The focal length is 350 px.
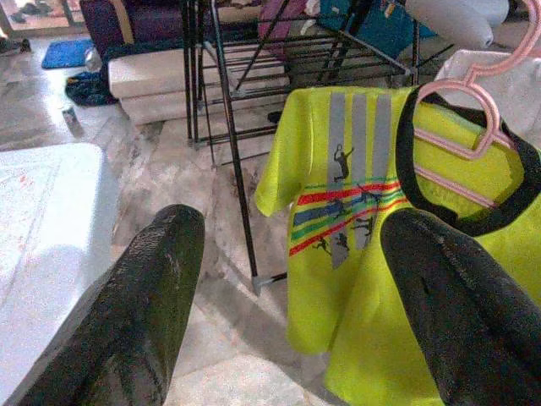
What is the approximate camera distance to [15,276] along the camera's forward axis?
180 mm

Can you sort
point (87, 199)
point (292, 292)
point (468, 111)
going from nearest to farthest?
point (87, 199), point (468, 111), point (292, 292)

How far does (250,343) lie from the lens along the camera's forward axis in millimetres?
879

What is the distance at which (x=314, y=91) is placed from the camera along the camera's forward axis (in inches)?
15.21

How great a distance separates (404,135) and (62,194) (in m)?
0.31

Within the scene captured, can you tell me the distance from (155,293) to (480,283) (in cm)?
6.1

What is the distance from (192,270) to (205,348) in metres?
0.87

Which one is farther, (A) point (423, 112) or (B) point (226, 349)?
(B) point (226, 349)

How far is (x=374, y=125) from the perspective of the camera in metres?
0.37

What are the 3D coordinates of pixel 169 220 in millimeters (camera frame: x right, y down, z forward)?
(-26, 4, 85)

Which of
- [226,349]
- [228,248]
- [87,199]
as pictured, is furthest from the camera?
[228,248]

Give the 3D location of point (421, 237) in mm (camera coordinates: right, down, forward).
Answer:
(35, 8, 81)

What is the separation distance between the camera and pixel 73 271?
0.18 meters

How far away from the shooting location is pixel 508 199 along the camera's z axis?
31.9 cm

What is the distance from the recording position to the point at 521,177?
12.28 inches

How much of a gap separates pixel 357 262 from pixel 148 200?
1.00 metres

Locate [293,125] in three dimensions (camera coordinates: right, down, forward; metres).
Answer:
(0.023, -0.092, 0.417)

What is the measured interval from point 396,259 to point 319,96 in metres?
0.32

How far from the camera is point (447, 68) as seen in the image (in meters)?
0.35

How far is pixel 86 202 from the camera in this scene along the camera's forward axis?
0.722 ft

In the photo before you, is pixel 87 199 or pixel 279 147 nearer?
pixel 87 199

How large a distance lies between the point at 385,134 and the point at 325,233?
16.4 cm

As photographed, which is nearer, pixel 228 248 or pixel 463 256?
pixel 463 256
